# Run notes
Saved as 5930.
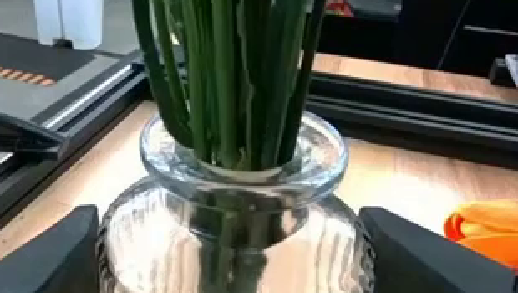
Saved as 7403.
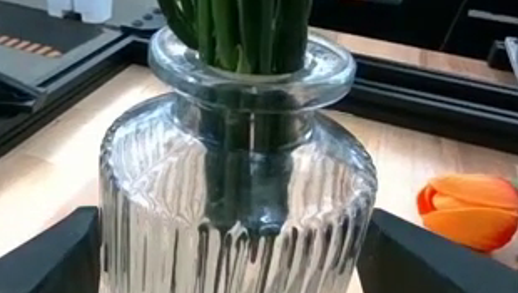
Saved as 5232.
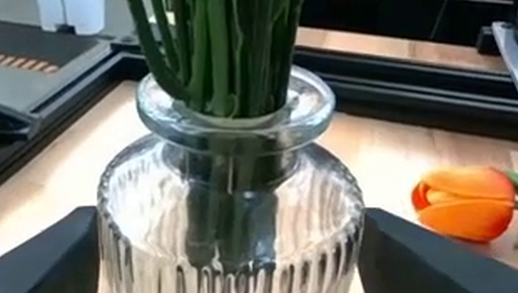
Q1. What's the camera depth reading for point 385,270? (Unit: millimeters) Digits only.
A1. 97

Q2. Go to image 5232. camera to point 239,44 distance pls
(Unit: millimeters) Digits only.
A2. 80

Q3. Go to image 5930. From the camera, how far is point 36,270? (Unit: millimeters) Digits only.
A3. 73

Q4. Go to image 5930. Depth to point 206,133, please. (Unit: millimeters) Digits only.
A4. 85

